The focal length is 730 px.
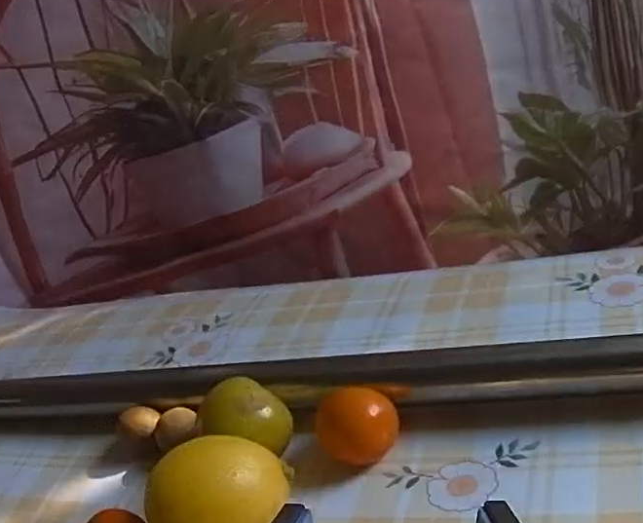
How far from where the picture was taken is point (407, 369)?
13.48 inches

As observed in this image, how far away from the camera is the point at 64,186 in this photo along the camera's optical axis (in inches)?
27.48

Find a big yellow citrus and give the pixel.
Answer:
(217, 491)

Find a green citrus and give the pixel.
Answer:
(246, 415)

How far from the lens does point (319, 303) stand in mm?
485

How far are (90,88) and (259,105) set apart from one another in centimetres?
16.9

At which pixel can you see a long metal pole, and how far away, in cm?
(475,364), 33.0 cm

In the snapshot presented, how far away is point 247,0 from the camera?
676 millimetres

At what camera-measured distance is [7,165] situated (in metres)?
0.67

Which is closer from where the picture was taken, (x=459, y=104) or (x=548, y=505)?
(x=548, y=505)

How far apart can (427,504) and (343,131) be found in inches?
20.42

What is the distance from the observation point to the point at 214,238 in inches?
29.63

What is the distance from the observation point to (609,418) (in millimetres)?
306

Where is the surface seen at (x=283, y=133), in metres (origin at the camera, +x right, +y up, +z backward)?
(-0.039, 0.130, -0.736)

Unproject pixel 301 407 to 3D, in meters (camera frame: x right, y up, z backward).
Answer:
(-0.011, -0.074, -0.365)

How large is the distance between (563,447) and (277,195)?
501 millimetres

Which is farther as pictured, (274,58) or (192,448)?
(274,58)

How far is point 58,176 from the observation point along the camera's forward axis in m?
0.69

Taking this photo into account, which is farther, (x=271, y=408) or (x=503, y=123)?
(x=503, y=123)

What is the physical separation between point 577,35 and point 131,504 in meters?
0.70
